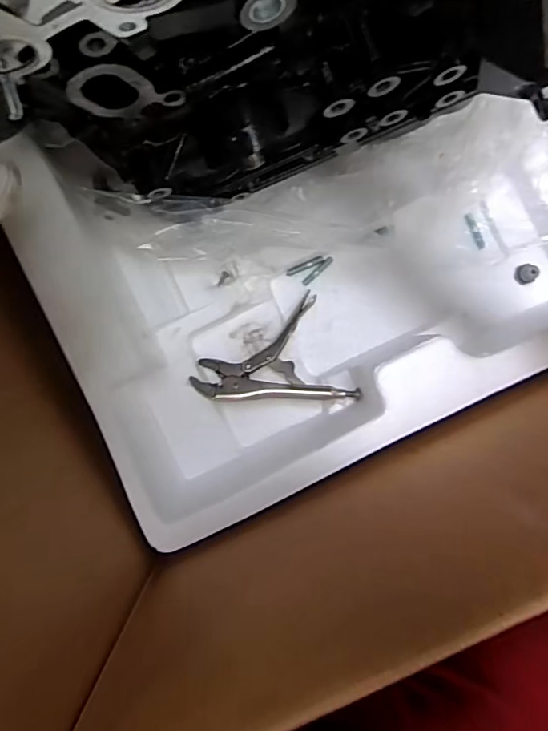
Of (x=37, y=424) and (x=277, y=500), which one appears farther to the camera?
(x=277, y=500)

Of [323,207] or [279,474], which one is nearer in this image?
[279,474]

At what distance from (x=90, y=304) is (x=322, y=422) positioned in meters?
0.270

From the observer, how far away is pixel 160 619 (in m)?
0.339

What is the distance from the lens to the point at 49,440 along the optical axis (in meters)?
0.372

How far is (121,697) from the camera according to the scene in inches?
10.57

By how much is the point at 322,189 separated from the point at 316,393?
21.6 centimetres

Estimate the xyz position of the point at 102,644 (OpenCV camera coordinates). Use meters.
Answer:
(-0.109, 0.176, 0.319)

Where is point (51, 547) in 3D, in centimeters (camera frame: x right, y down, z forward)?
(-14.5, 11.9, 32.9)

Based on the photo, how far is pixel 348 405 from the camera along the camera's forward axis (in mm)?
554

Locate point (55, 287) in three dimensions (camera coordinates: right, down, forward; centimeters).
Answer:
(-18.4, -6.6, 42.7)

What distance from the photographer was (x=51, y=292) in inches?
16.75

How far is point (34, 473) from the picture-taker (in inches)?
13.54

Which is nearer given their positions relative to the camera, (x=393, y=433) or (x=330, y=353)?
(x=393, y=433)

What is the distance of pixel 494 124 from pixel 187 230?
1.225ft

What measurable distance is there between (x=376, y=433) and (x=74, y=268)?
0.296m

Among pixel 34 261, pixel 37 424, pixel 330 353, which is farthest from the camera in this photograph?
pixel 330 353

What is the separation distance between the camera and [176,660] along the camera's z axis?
0.283m

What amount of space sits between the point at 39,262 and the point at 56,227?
33 mm

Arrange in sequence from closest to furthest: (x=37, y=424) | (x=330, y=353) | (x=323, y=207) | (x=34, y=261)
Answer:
(x=37, y=424) → (x=34, y=261) → (x=323, y=207) → (x=330, y=353)

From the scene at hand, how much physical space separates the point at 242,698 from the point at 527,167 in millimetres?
586

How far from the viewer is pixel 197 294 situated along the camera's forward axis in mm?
550

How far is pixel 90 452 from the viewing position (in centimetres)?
41.5
